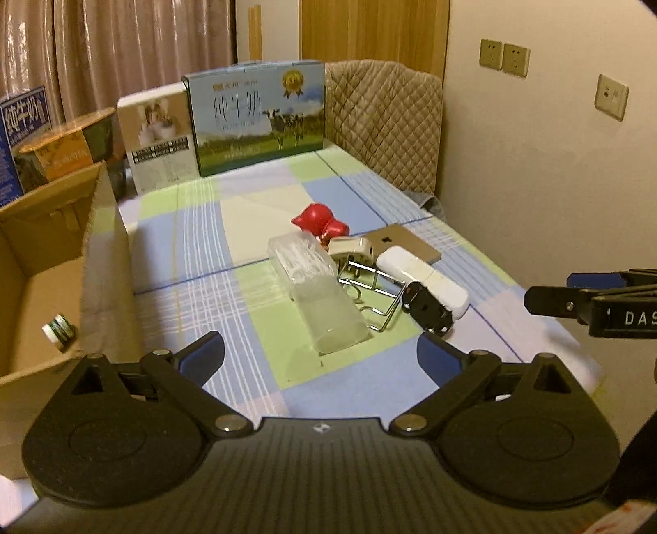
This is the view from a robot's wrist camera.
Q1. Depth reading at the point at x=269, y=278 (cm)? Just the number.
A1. 34.9

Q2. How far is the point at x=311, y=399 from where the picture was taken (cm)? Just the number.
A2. 23.6

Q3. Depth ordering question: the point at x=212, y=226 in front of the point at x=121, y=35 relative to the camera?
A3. yes

